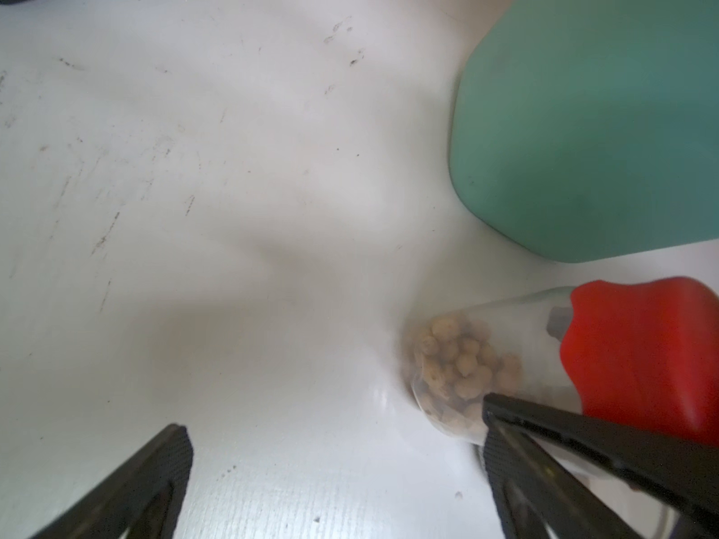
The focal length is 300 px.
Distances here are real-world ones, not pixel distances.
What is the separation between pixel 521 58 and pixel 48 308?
29.6 cm

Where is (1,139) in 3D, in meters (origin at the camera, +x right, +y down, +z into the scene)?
(-0.165, -0.056, 0.126)

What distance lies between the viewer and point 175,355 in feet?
0.464

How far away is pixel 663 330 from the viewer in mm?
96

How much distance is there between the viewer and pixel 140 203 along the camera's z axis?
148 millimetres

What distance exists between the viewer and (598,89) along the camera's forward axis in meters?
0.163

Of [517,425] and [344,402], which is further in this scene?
[344,402]

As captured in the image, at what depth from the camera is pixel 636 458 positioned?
8.5 cm

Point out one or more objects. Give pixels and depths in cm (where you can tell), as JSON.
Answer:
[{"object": "moldy peanuts", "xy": [459, 364]}, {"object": "red lid", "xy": [655, 360], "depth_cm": 9.5}, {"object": "mint-green bin", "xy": [608, 130], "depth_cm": 17.0}]

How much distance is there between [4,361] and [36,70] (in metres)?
0.132

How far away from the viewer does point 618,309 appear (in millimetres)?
108

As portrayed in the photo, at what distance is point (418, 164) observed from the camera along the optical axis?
24.9 cm

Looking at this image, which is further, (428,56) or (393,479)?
(428,56)

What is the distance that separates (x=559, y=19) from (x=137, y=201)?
25.7 cm

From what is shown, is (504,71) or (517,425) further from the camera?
(504,71)

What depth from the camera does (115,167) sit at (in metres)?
0.146

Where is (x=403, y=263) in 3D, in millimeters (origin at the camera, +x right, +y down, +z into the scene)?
(31, -4, 220)

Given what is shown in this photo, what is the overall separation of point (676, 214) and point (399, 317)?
0.598 ft
